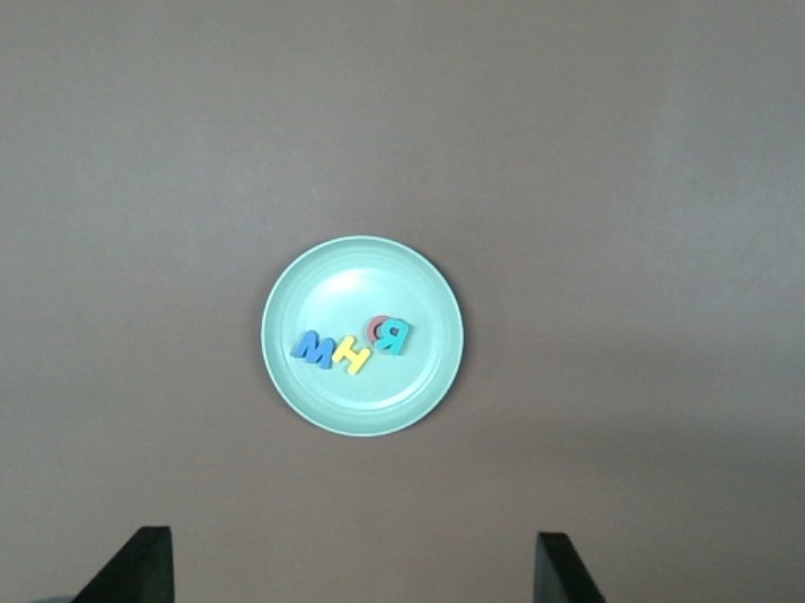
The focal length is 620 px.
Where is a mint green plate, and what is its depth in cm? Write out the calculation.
Position in the image: (351, 280)
Opposite edges: (262, 336), (462, 336)
Size in the image = 462 − 262 = 200 px
Real size ≈ 19.9 cm
Depth = focal length × real size / size in the image = 620 × 19.9 / 200 = 61.7 cm
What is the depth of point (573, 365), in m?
0.625
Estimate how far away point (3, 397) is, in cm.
65.6
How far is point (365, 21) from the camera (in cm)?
60.2
